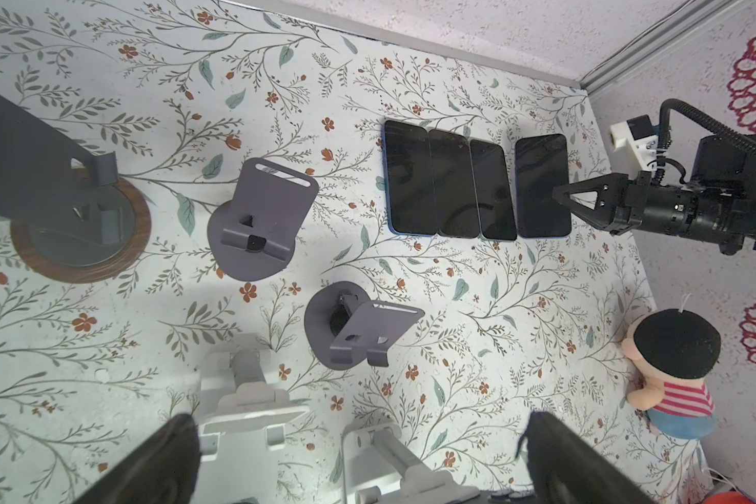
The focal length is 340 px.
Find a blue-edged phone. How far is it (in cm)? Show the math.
Location: (411, 205)
Edges: (405, 123), (413, 234)
Size in the image = sqrt((413 - 405)^2 + (234 - 123)^2) = 111 px
Actual size ≈ 14.5 cm
Depth = focal length * actual size / size in the image = 340 * 14.5 / 111 = 44.4 cm
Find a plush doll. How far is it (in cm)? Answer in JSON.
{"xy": [671, 344], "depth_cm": 50.1}
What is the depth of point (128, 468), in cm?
6.7
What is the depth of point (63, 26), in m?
0.328
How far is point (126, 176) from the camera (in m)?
0.319
